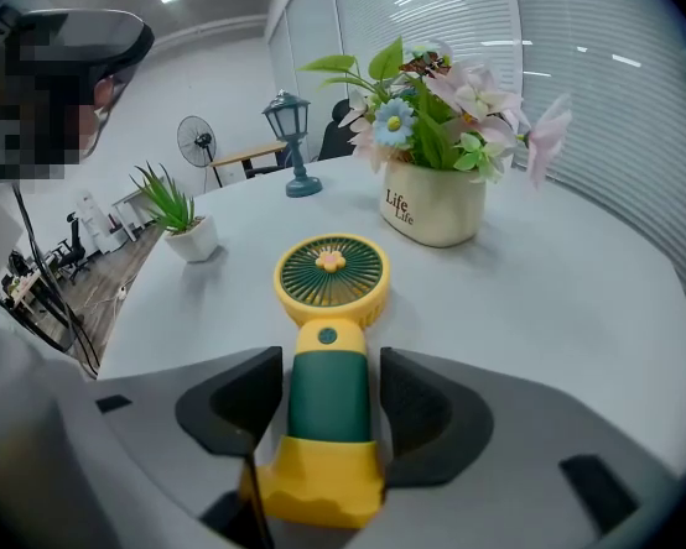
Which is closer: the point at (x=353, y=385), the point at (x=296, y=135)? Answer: The point at (x=353, y=385).
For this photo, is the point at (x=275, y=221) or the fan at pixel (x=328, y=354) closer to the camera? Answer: The fan at pixel (x=328, y=354).
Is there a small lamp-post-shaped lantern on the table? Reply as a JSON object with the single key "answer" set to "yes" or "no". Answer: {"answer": "yes"}
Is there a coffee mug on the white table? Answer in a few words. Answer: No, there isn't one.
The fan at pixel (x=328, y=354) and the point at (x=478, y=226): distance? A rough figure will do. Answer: 20 cm.
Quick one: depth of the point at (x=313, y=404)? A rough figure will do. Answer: 7 cm.
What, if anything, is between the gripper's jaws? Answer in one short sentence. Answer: The handle of a yellow and green handheld fan is between the jaws.
